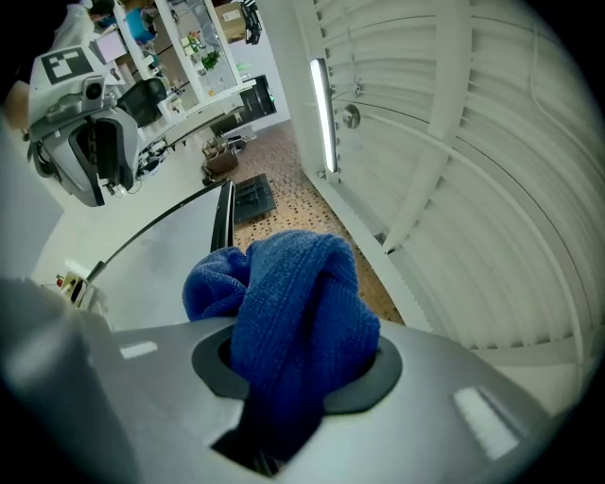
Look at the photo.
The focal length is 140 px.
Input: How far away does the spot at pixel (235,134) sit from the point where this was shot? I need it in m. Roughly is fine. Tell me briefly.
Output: Somewhere near 4.3m.
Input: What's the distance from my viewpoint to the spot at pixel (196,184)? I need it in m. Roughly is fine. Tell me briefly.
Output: I'd estimate 3.1m.
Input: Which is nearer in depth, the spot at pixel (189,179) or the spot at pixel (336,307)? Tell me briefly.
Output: The spot at pixel (336,307) is closer.
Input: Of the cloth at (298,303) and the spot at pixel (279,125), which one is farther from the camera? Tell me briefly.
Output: The spot at pixel (279,125) is further.
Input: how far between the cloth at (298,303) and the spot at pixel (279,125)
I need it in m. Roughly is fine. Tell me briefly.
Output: Roughly 6.5m in a straight line.
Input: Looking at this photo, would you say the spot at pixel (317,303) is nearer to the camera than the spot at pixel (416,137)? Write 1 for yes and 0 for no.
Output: 1
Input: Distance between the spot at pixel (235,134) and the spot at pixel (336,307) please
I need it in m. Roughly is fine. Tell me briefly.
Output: Roughly 6.2m.
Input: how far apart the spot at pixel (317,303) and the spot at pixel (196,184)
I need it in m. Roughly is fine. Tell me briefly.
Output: It comes to 4.3m.
